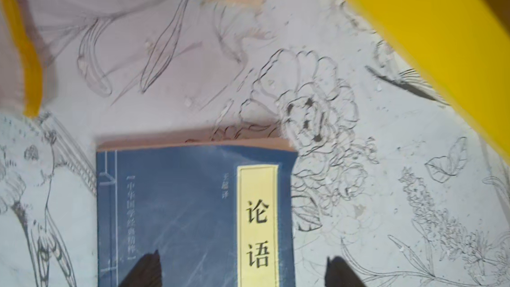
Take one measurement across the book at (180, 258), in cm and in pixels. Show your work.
Real size: about 12.9 cm
Edges: (98, 260), (293, 257)
Size in the image = sqrt((293 - 98)^2 + (260 - 257)^2) = 195 px
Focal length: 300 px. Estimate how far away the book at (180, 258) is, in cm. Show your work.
Distance from the camera = focal length * real size / size in the image = 300 * 12.9 / 195 = 19.8 cm
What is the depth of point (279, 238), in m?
0.217
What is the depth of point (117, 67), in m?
0.190
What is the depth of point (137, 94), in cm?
19.5
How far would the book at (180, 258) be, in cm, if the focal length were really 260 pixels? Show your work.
Distance from the camera = focal length * real size / size in the image = 260 * 12.9 / 195 = 17.2 cm
